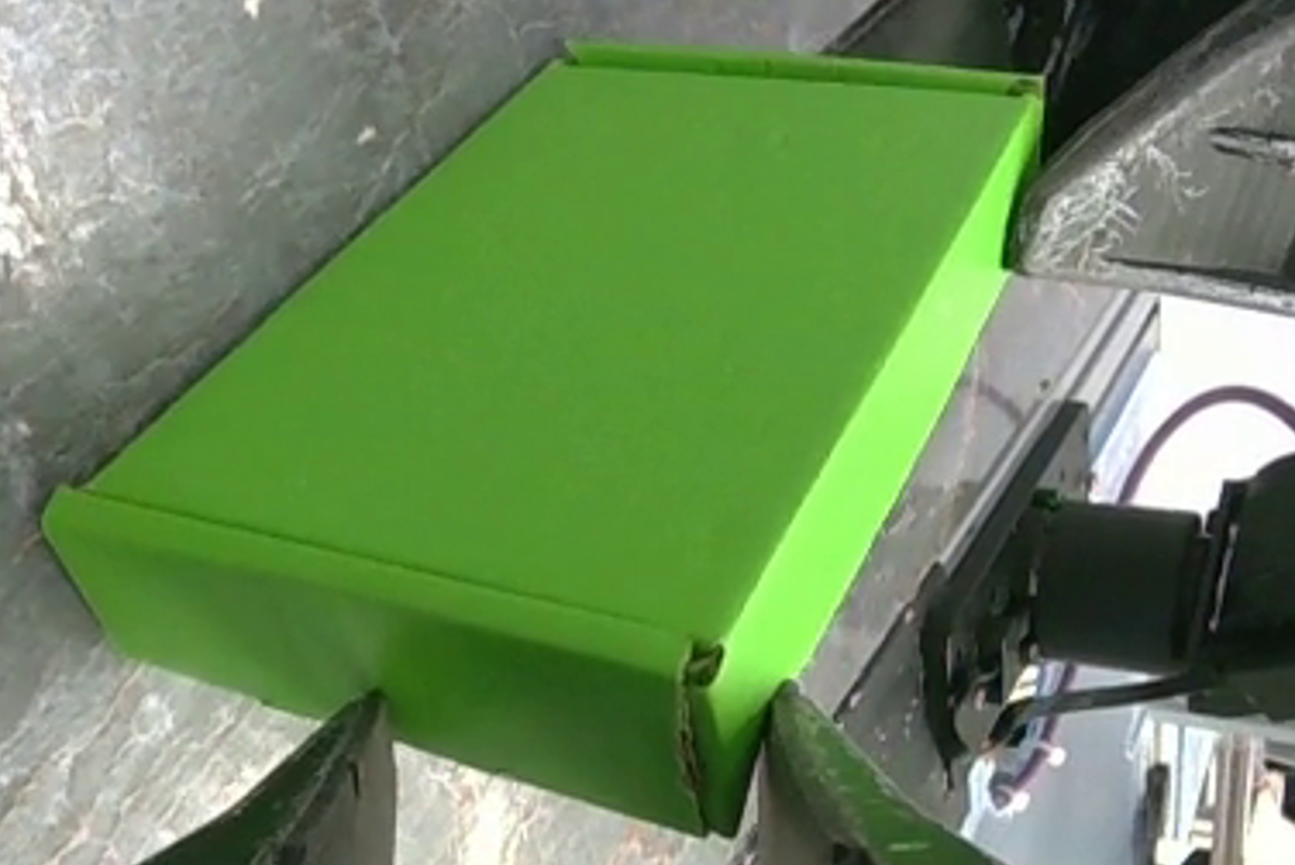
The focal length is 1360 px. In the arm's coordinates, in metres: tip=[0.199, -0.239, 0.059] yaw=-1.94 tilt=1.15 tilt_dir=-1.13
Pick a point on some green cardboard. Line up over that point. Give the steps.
Green cardboard: at (549, 477)
Spot straight below the gripper: (208, 663)
Gap right in the image ≈ -0.003 m
Gap up in the image ≈ 0.028 m
Image right, in the arm's axes = (cos(yaw), sin(yaw)) = (cos(-1.94), sin(-1.94)) = (-0.361, -0.933)
Image up, in the arm's axes = (-sin(yaw), cos(yaw)) = (0.933, -0.361)
Move = gap right · image right + gap up · image up = -0.003 · (-0.361, -0.933) + 0.028 · (0.933, -0.361) = (0.027, -0.007) m
Goal = tip + move = (0.199, -0.239) + (0.027, -0.007) = (0.226, -0.246) m
Distance to move = √(0.027² + (-0.007)²) = 0.028 m
Lined up before the move (within 0.02 m)? 0.028 ≥ 0.02, so no
